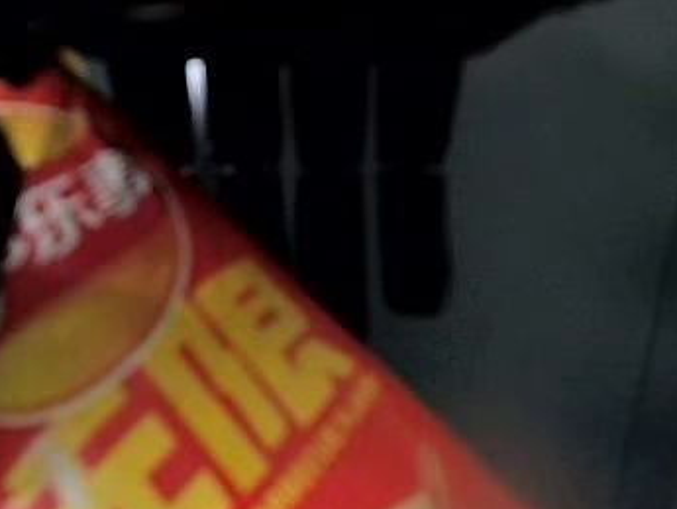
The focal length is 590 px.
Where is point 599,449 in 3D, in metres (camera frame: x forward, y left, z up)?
(0.403, -0.165, -0.122)

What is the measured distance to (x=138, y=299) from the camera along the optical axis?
7.6 cm

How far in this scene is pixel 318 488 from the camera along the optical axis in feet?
0.245

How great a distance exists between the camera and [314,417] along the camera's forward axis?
77 millimetres

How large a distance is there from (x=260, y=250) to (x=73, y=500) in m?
0.038

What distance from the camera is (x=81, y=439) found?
0.242 ft

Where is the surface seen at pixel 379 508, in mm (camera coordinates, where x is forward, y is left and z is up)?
(75, -5, -30)

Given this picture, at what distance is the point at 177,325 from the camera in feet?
0.251

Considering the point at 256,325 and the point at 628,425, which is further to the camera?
the point at 628,425

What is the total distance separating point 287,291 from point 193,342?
0.55 inches

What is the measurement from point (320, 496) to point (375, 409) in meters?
0.012

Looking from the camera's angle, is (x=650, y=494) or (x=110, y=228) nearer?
(x=110, y=228)

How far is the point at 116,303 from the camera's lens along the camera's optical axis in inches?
2.99

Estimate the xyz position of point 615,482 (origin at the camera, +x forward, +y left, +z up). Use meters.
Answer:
(0.400, -0.173, -0.141)

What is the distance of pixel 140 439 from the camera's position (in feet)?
0.244

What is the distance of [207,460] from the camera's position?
75 millimetres

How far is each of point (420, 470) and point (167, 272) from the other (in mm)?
41

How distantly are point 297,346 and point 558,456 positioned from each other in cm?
37.9

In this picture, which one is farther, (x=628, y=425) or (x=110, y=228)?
(x=628, y=425)

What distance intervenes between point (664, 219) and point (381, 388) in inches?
14.88

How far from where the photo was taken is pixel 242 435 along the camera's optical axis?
0.076 m
